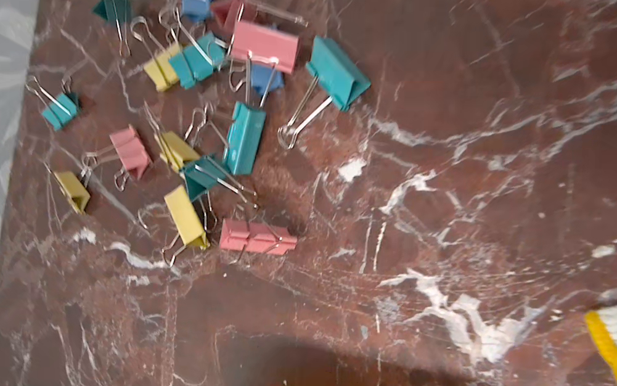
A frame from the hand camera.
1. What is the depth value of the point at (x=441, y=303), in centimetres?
25.8 cm
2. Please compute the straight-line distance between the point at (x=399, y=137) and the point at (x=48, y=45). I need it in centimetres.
53.3 cm
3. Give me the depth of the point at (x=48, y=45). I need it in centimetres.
57.9 cm
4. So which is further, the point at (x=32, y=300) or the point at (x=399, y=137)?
the point at (x=32, y=300)
